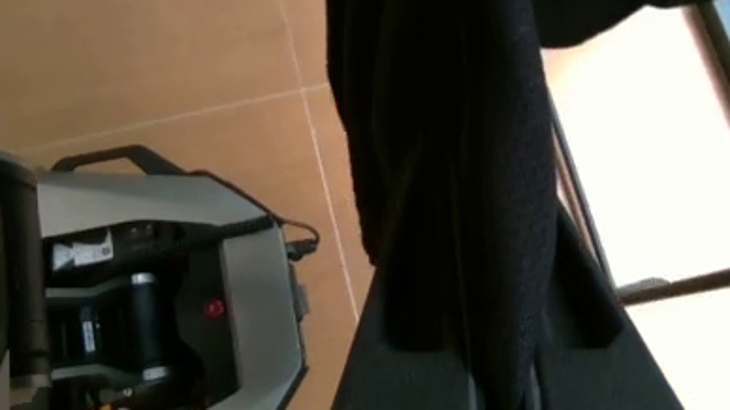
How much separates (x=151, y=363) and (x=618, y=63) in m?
1.166

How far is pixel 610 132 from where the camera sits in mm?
1335

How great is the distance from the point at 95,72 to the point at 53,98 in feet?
0.331

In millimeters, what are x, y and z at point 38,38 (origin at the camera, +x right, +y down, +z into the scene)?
(-717, -368, 1386)

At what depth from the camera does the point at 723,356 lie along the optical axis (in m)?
1.229

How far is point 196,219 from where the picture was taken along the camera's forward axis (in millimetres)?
1032

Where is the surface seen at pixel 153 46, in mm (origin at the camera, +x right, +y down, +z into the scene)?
(-468, -353, 1379)

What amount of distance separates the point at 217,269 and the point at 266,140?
399 mm

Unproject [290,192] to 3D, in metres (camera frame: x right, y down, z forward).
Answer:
(-0.157, -0.025, 1.307)

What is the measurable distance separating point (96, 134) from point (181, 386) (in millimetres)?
597

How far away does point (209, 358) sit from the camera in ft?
3.252

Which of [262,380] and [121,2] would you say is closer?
[262,380]

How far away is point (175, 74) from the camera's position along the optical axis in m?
1.363

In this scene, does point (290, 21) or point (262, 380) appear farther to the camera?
point (290, 21)

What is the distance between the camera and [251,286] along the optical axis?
1003 millimetres

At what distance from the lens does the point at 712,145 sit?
1.321m

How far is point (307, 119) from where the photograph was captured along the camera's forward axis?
134.0 centimetres

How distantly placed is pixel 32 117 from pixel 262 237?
0.671m

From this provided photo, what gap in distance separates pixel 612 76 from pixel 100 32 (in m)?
1.167

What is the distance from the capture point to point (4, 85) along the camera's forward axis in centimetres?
136.1
